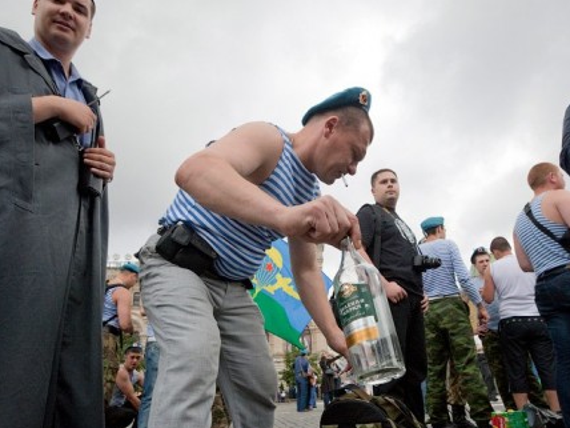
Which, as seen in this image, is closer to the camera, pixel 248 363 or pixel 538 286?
pixel 248 363

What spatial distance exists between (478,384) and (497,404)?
306 inches

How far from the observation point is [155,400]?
180 centimetres

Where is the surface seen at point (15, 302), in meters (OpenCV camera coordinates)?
(-0.90, 0.30, 1.65)

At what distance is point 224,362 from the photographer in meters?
2.34

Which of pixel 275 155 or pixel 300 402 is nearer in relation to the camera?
pixel 275 155

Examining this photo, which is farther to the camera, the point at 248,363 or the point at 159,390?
the point at 248,363

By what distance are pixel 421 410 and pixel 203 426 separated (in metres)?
2.84

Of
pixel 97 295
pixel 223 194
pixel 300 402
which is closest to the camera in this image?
pixel 223 194

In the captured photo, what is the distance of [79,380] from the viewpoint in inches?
75.8

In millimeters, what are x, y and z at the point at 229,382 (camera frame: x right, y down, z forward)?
(-269, 826, 2324)

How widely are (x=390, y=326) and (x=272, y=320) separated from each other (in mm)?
7296

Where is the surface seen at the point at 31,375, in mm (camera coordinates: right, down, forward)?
(-847, 543, 1632)

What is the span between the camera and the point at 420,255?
437cm

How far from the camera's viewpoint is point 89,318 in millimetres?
2036

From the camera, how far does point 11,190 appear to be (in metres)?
1.72

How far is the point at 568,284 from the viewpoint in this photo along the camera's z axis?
3.58 m

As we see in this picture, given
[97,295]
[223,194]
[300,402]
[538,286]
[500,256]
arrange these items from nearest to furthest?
[223,194] → [97,295] → [538,286] → [500,256] → [300,402]

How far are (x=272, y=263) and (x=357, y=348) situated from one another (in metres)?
8.05

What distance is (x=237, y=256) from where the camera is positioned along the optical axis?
2233 millimetres

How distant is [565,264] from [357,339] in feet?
9.06

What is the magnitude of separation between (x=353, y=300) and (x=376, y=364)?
0.86ft

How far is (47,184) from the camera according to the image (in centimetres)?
189
